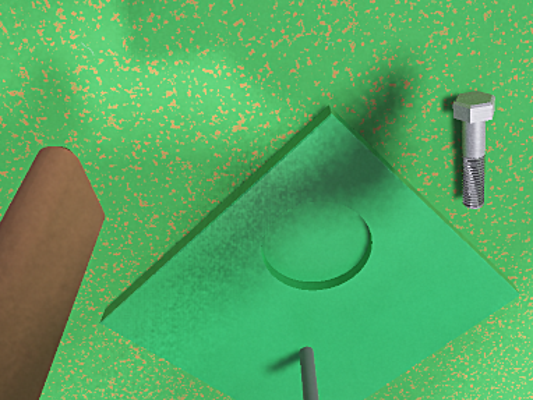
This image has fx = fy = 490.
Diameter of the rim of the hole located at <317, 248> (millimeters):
43 millimetres
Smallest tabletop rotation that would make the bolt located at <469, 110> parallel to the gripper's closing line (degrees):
80 degrees
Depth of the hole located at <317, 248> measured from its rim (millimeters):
5 millimetres
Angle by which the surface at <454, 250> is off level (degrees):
0 degrees
